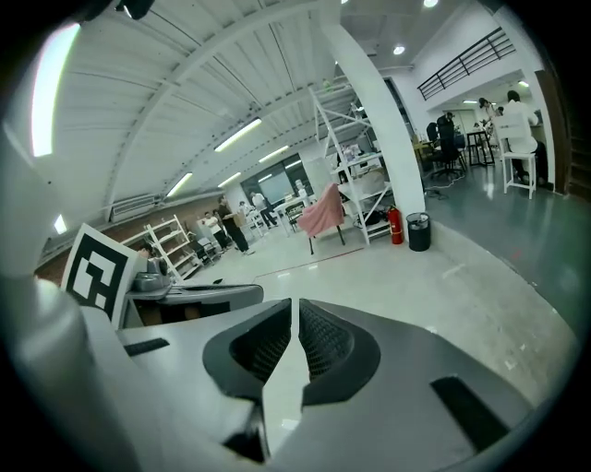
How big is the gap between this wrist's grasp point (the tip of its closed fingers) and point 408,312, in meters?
0.651

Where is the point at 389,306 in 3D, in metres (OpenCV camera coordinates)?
(0.417, 0.331, 0.528)

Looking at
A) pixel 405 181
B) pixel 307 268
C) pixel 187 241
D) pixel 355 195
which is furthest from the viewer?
pixel 187 241

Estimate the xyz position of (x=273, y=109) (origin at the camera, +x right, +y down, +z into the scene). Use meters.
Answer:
(-0.291, -1.513, 1.333)

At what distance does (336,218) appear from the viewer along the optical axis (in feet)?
3.742

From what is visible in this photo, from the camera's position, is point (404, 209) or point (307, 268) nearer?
point (404, 209)

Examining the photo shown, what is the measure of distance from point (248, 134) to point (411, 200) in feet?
7.490

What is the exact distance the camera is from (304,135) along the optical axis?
2.479 meters

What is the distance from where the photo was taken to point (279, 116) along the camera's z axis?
1669 mm

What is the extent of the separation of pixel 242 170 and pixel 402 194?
8.770ft

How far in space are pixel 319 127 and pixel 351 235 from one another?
45.91 inches

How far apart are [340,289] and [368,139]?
372.3 cm

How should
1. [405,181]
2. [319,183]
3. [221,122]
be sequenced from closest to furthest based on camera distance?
[405,181] → [221,122] → [319,183]

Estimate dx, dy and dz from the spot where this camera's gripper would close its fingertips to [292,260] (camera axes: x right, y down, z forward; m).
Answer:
(-0.047, 0.201, 1.224)

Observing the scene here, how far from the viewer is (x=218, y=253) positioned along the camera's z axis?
8.672ft

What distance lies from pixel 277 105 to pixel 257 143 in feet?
3.475

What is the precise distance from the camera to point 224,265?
6.692 ft

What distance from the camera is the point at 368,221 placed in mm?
1082

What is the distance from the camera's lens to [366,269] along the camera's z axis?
809mm

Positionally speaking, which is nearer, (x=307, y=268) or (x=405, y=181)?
(x=405, y=181)

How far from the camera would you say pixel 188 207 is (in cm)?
255.0

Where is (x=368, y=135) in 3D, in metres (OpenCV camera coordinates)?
(1.770, -2.482, 2.819)

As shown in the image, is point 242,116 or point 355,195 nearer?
point 355,195

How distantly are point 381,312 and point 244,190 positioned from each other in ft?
9.434

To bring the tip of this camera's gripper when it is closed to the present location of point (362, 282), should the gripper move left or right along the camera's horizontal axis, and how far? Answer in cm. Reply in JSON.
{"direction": "right", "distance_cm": 37.7}

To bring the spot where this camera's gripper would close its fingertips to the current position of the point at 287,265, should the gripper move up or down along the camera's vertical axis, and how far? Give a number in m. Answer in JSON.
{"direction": "down", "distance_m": 0.241}

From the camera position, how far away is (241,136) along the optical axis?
1.794 m
